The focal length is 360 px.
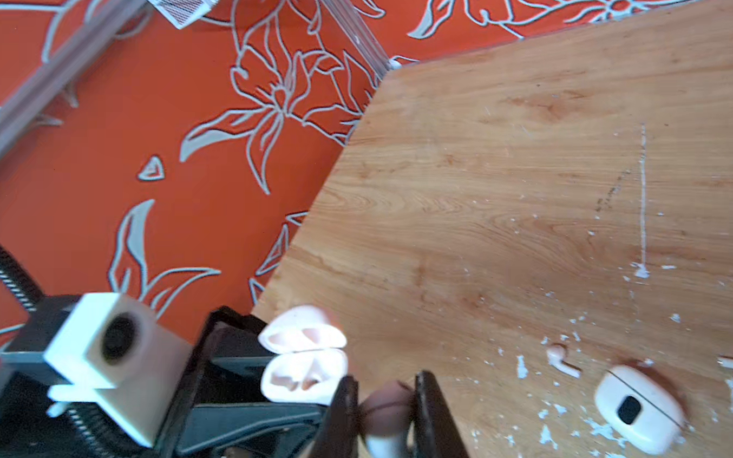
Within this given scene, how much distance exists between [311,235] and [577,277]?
47.4 centimetres

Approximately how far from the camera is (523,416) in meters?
0.34

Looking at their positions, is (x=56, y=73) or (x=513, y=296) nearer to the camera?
(x=513, y=296)

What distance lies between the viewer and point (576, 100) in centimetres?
47.0

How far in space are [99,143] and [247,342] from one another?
1.608 ft

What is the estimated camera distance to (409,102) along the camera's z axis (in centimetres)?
73.0

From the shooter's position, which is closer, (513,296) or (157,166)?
(513,296)

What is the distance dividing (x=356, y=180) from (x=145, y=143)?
0.35 metres

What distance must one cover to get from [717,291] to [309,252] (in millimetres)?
560

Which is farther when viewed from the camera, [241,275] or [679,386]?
[241,275]

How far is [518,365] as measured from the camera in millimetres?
365

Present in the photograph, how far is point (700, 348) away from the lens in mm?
285

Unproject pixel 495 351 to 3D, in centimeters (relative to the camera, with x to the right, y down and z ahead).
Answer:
(13.6, 11.7, 38.7)

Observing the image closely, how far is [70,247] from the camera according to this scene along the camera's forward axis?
55.5 cm

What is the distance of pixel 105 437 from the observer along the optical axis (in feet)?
0.69

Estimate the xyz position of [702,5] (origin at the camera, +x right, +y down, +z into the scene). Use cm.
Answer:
(43.6, -26.9, 41.6)

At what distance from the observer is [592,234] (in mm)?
377

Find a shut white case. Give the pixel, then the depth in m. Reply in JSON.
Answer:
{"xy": [640, 409], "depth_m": 0.275}
